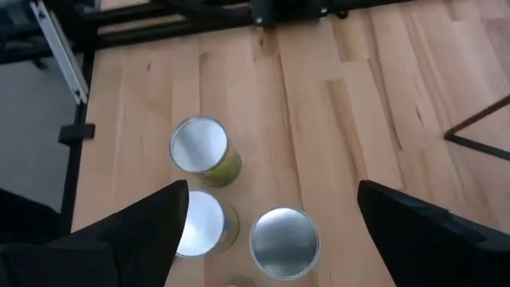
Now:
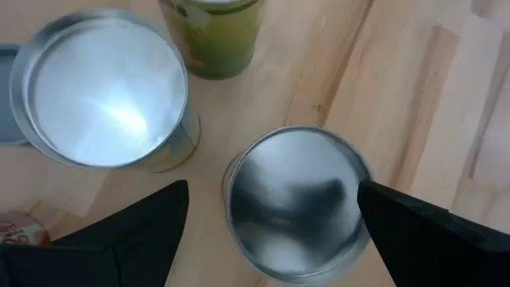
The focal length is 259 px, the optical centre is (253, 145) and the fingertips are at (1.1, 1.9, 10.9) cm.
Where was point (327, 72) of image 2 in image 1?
[283, 143]
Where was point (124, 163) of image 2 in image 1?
[208, 249]
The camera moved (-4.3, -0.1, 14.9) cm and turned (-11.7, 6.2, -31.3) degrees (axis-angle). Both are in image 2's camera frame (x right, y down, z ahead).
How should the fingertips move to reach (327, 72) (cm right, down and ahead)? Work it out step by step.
Same point in image 1: (283, 143)
Lens distortion: small
With the camera's turn undone = (283, 143) rotated by (11.7, -6.2, 31.3) degrees = (267, 101)
Shift in x = 267 - 327 = -60 px
Pixels from centre = 267 - 253 = 14 px
Depth = (focal length · move right - pixels from centre · move ahead) / shift = (259 · (-4.3) - 14 · 14.9) / (-60) = (-1113.7 - 208.6) / (-60) = -1322.3 / (-60) = 22.0 cm
Right of the camera = (x - centre x) · depth / focal length = (327 - 253) · 22.0 / 259 = 6.3 cm
Down from the camera = (y - centre y) · depth / focal length = (72 - 145) · 22.0 / 259 = -6.2 cm
From the fingertips = (right, down, depth) - fingertips = (6.3, -6.2, 22.0) - (1.1, 1.9, 10.9) = (5.2, -8.1, 11.1) cm
Would closing now pinch that exact spot? no
